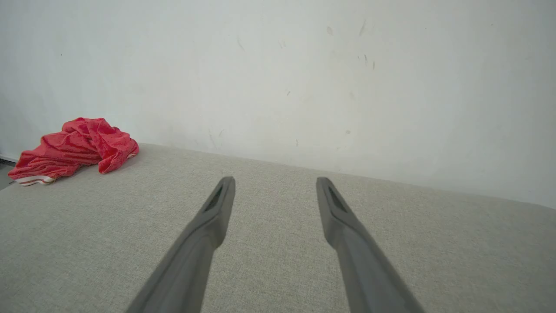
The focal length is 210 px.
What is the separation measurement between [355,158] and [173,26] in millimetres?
562

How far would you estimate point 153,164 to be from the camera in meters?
0.44

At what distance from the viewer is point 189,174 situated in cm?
40.5

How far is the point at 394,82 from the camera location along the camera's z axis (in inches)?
17.40

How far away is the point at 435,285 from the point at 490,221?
189 millimetres

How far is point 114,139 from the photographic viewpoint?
431mm

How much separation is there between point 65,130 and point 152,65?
0.27 m

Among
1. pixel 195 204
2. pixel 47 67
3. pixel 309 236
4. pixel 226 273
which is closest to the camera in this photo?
pixel 226 273

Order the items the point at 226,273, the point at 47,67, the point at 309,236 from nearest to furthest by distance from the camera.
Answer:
the point at 226,273, the point at 309,236, the point at 47,67

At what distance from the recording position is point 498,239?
28.0cm

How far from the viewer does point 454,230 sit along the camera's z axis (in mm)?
294

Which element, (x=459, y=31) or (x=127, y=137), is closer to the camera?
(x=459, y=31)

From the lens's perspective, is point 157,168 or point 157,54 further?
point 157,54

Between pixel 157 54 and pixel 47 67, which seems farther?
pixel 47 67

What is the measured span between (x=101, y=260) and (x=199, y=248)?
0.25 meters

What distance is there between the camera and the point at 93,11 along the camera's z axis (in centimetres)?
56.4

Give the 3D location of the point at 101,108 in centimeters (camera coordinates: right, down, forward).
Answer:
(-61.1, -16.7, 73.9)

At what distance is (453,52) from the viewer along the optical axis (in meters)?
0.39

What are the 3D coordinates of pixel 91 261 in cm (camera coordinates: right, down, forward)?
(-20.9, 12.0, 23.5)

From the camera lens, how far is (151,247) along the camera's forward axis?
25.2cm

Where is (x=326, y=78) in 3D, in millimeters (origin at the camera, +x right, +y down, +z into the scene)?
(113, -173, 478)

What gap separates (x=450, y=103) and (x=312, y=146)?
0.31 m

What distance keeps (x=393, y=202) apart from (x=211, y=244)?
344 mm
